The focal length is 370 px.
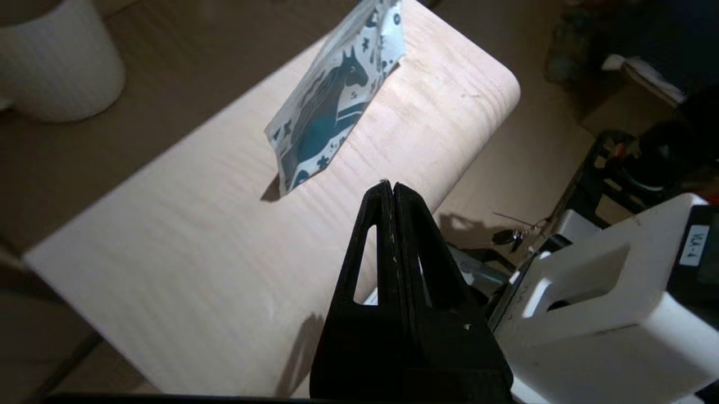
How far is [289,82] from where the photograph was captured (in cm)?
35.2

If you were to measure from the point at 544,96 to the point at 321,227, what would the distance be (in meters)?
1.566

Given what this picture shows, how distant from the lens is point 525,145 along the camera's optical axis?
144.4 cm

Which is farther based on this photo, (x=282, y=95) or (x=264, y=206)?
(x=282, y=95)

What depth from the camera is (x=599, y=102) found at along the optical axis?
1482 mm

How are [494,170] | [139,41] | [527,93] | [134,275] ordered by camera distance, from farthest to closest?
[527,93], [494,170], [139,41], [134,275]

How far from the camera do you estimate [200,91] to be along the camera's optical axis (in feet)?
1.077

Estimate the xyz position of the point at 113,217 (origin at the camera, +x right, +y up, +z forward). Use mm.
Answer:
(-187, -9, 275)

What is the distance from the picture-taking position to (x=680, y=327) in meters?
0.248

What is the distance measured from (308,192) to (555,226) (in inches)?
15.88

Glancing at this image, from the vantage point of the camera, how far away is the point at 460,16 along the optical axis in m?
1.585

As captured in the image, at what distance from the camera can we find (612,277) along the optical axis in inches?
15.17

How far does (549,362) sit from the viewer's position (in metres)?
0.374

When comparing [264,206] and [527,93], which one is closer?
[264,206]

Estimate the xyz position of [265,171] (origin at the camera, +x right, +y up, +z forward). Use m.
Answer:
(-0.082, 0.029, 0.314)

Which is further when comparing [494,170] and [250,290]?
[494,170]

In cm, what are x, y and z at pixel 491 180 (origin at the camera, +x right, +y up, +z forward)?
(48.6, 9.4, 135.6)

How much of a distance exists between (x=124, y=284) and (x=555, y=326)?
380 mm

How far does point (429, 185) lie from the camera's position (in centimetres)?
34.6

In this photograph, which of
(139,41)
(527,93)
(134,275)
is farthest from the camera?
(527,93)

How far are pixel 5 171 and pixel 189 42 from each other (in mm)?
181

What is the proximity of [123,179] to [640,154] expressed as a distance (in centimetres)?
68.1

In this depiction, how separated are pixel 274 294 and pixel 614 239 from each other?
0.336 metres
